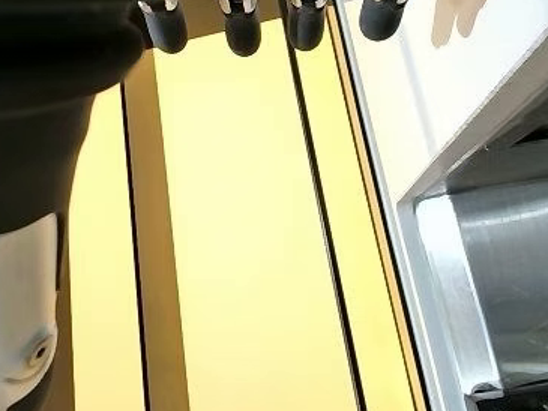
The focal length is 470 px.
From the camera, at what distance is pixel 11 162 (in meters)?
0.059

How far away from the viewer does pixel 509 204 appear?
438mm

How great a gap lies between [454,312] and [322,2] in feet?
1.040

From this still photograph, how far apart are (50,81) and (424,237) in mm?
408

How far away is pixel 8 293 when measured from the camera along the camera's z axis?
71 millimetres

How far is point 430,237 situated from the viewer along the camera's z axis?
0.428 metres

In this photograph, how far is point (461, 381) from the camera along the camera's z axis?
0.392 m

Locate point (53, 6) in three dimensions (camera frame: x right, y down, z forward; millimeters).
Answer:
(-25, -23, 51)

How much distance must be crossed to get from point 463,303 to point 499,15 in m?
0.277

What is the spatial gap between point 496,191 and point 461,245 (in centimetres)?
6.2

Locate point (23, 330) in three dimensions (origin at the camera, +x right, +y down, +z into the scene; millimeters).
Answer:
(-41, 20, 76)

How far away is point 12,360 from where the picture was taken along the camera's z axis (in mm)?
78

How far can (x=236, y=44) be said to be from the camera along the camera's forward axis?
17.8cm

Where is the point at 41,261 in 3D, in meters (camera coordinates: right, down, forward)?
(-0.036, 0.009, 0.073)

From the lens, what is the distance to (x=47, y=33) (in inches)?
2.13

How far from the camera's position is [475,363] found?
1.271 feet
